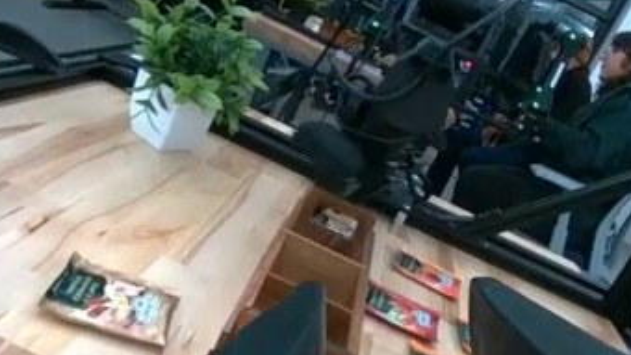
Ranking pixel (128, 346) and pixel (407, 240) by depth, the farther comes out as pixel (407, 240).
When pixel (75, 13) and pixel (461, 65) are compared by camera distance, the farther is pixel (75, 13).
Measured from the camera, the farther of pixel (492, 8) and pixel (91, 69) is pixel (91, 69).
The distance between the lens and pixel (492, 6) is 53.6cm.
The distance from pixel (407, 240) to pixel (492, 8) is 28.6cm.
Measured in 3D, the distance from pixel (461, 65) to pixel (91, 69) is 45.1cm.
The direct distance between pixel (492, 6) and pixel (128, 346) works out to 41.0cm.
